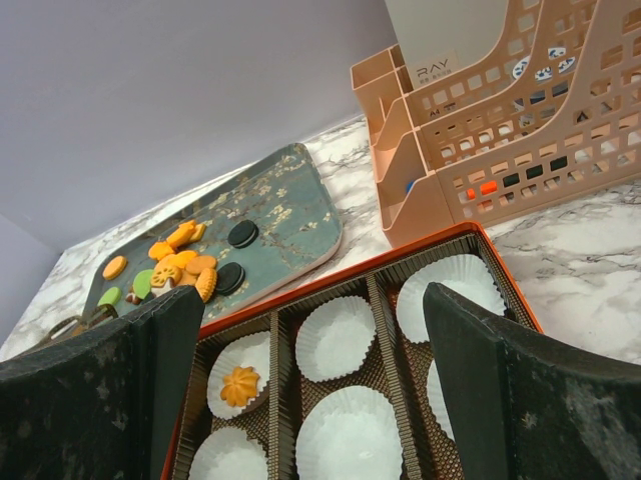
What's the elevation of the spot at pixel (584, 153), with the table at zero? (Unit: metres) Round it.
around 0.05 meters

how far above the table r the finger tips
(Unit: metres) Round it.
around 0.21 meters

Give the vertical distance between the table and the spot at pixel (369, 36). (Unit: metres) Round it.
around 0.11 meters

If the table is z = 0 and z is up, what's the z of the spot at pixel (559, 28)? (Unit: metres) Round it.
around 0.13 meters

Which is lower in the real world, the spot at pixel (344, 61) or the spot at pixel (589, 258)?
the spot at pixel (589, 258)

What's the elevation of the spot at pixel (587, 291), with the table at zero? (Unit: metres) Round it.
around 0.00 meters

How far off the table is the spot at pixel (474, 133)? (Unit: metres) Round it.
around 0.06 meters

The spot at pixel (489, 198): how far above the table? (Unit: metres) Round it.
around 0.04 meters

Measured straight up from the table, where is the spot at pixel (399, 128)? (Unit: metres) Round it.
around 0.05 meters

